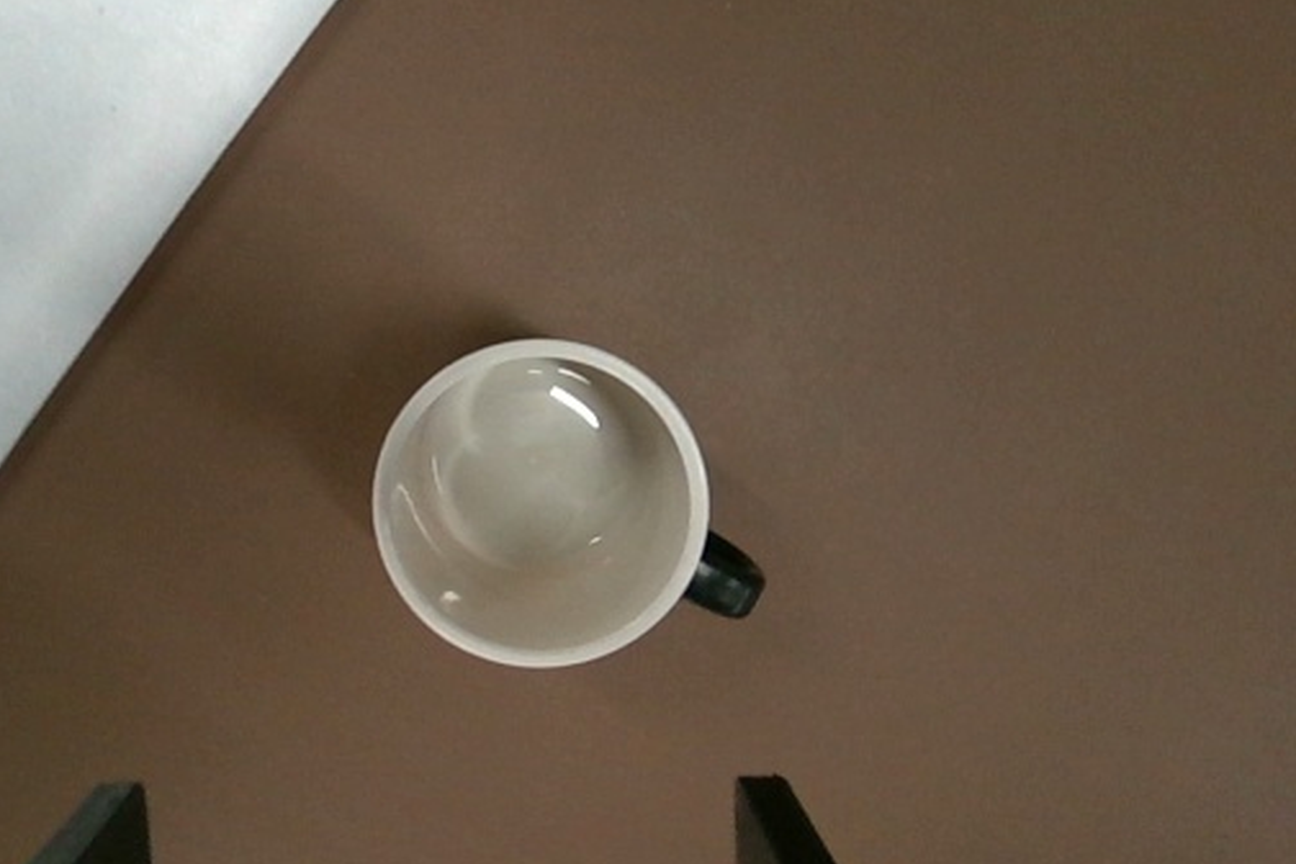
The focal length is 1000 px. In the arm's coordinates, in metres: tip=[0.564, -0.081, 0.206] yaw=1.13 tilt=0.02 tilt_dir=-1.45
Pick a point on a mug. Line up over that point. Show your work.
Mug: pixel (541, 484)
Spot straight below the gripper: (484, 526)
Gap right in the picture ~ 0.020 m
Gap up in the picture ~ 0.015 m
Picture right, in the arm's axes = (cos(yaw), sin(yaw)) = (cos(1.13), sin(1.13)) = (0.427, 0.904)
Picture up, in the arm's axes = (-sin(yaw), cos(yaw)) = (-0.904, 0.427)
Move = gap right * picture right + gap up * picture up = 0.020 * (0.427, 0.904) + 0.015 * (-0.904, 0.427) = (-0.005, 0.024) m
Target = tip + move = (0.564, -0.081) + (-0.005, 0.024) = (0.559, -0.057) m
Distance to move = sqrt((-0.005)**2 + 0.024**2) = 0.025 m
Lined up before the move (within 0.02 m)? 0.025 >= 0.02, so no
